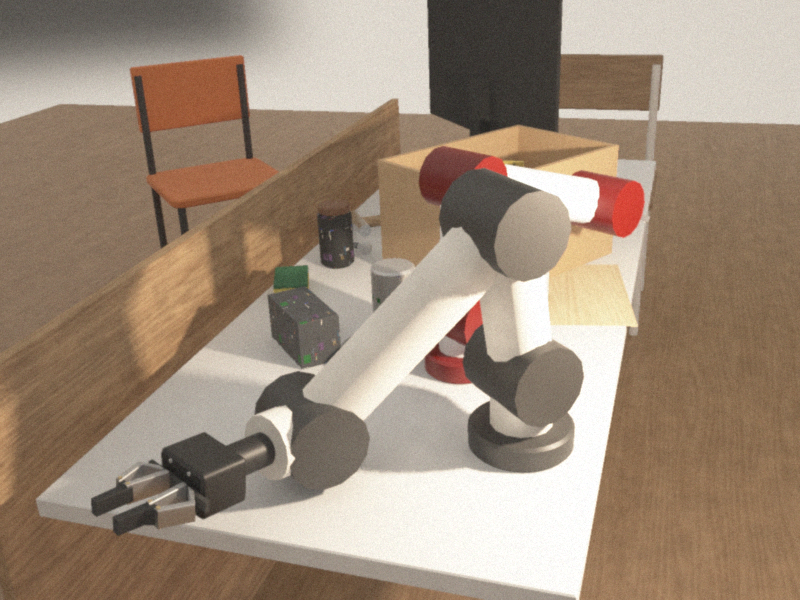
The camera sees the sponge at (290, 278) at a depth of 164 cm.
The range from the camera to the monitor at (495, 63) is 202 cm.
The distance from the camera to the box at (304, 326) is 135 cm.
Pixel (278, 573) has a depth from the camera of 196 cm.
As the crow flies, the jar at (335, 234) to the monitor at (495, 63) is 62 cm.
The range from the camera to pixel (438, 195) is 124 cm.
